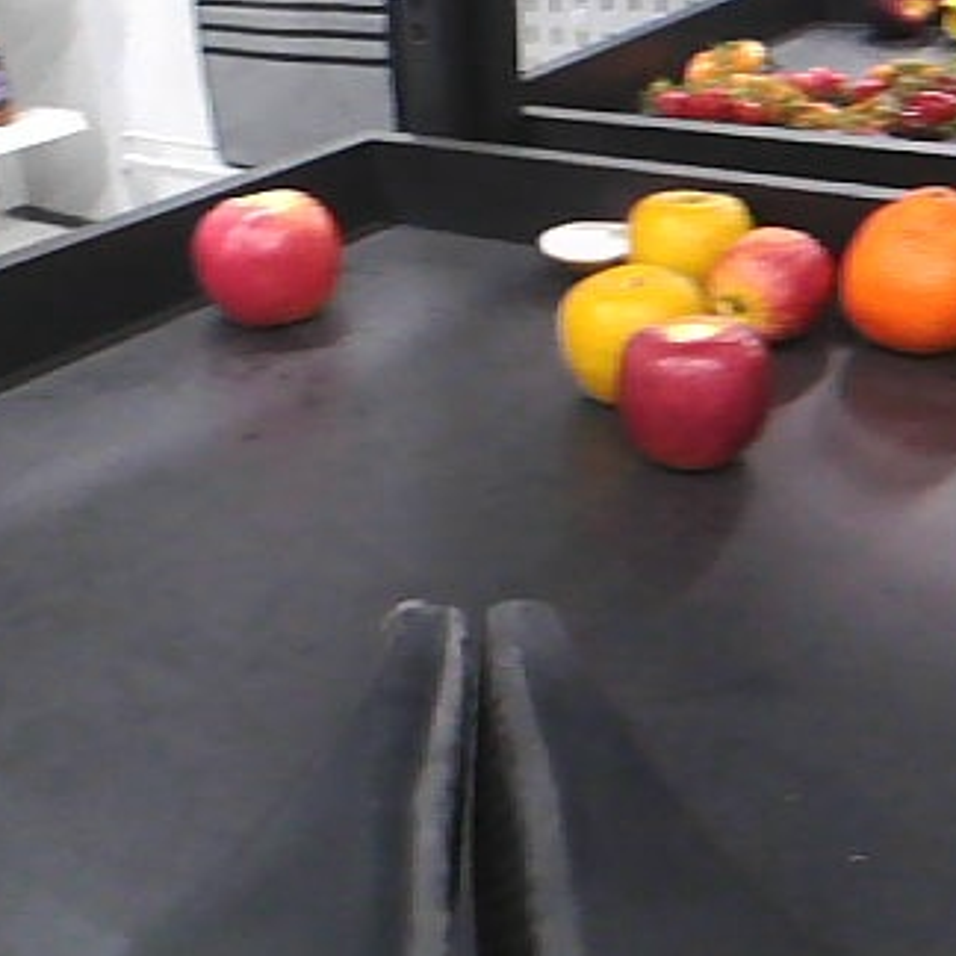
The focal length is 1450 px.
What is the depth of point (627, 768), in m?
0.096
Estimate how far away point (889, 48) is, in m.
1.601
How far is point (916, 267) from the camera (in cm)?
83.2
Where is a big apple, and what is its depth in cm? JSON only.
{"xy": [264, 249], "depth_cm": 94.1}
